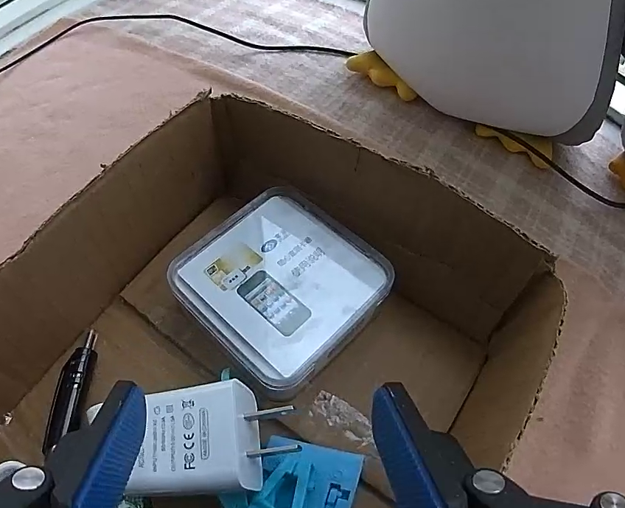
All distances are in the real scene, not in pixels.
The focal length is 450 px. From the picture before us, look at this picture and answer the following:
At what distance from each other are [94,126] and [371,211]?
20.2 cm

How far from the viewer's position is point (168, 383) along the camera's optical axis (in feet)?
0.586

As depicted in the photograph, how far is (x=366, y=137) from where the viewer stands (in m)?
0.275

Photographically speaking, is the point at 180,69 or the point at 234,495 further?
the point at 180,69

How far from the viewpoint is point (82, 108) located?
0.285 m

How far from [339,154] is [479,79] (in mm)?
132

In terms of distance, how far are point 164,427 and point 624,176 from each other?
1.065ft

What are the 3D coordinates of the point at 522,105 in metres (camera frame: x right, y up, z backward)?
(0.131, 0.091, -0.250)

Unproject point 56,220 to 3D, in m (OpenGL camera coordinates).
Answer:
(-0.096, 0.014, -0.152)

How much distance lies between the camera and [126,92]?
29.4 cm

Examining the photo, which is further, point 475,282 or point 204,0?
point 204,0

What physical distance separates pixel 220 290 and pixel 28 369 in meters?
0.095

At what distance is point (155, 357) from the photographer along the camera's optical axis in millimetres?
185

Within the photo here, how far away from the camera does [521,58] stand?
0.228 metres

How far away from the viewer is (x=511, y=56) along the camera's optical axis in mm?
230

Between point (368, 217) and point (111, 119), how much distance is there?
0.194m

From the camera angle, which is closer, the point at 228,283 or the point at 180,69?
the point at 228,283

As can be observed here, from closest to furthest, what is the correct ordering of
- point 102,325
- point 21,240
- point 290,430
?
point 290,430
point 102,325
point 21,240

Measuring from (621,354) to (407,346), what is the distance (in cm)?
12.6

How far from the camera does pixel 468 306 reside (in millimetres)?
187

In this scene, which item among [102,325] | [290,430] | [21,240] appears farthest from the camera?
[21,240]

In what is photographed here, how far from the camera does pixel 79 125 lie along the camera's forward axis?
0.274 metres

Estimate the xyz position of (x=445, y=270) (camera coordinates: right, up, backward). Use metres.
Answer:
(0.055, -0.007, -0.183)
